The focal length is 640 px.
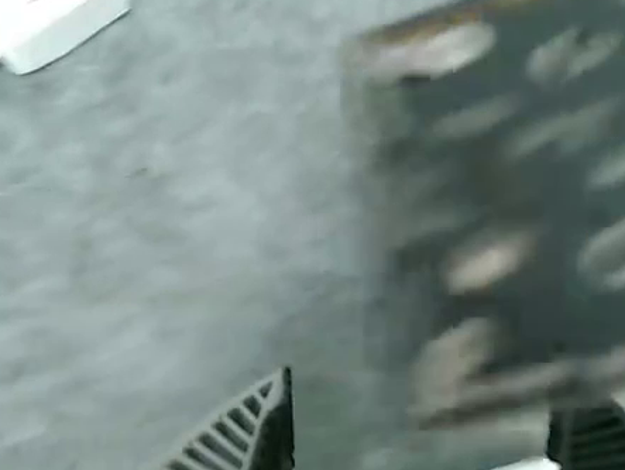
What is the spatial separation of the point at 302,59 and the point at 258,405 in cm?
16.6

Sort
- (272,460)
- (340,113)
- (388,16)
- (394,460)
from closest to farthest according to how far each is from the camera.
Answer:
1. (272,460)
2. (394,460)
3. (340,113)
4. (388,16)

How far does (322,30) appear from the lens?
0.252 m

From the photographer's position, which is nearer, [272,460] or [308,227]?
[272,460]

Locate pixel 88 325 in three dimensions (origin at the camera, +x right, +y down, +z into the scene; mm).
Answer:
(-67, 27, 197)

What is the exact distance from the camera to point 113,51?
0.776 feet

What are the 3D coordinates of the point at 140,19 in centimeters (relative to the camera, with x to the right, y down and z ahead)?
(-6.2, -7.8, 24.4)

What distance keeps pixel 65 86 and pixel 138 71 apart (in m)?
0.025

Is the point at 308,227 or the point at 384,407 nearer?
the point at 384,407

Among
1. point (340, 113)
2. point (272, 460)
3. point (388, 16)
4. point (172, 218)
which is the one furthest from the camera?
point (388, 16)

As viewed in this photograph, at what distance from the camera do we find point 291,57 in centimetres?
24.5

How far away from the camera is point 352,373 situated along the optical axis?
0.659 ft

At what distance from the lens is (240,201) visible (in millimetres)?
220

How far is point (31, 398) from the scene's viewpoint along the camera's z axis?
0.186 meters

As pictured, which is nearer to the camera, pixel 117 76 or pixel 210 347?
pixel 210 347

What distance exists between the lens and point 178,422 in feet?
0.618

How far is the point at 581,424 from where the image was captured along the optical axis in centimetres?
9.9

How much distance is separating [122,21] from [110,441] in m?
0.148

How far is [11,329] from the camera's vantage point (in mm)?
193

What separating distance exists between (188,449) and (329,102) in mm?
166

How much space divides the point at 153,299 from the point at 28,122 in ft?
0.245

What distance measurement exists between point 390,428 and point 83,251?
11.1cm

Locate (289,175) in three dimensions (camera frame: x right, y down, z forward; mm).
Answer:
(-8, -21, 226)
